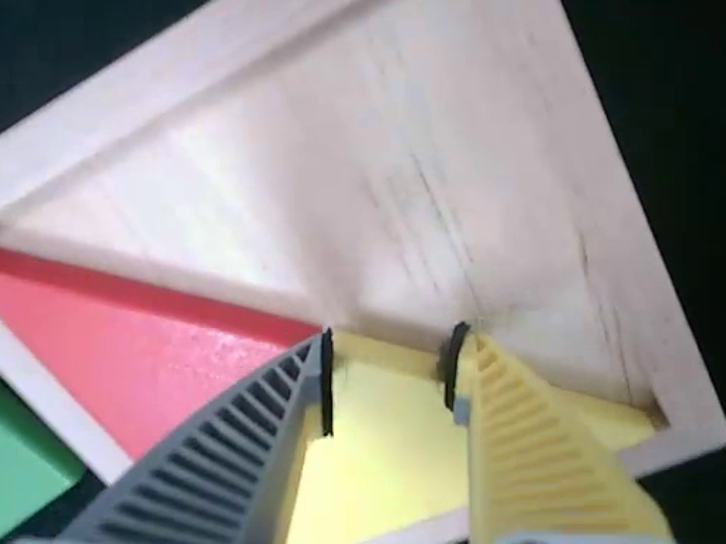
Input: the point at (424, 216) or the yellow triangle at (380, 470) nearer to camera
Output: The point at (424, 216)
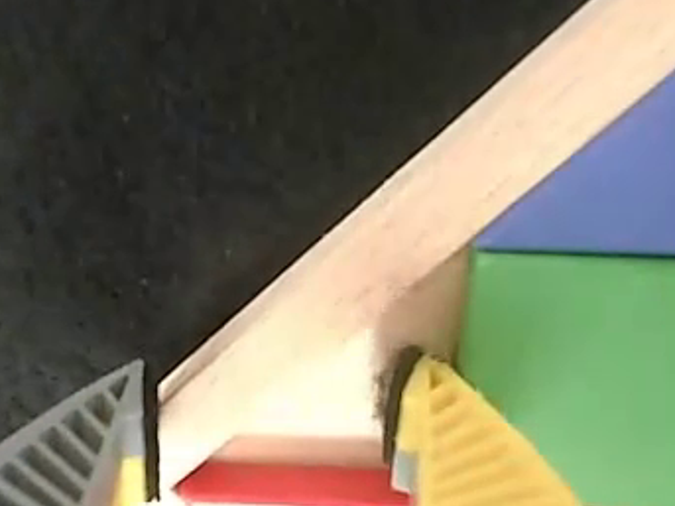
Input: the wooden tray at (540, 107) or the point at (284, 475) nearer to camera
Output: The wooden tray at (540, 107)
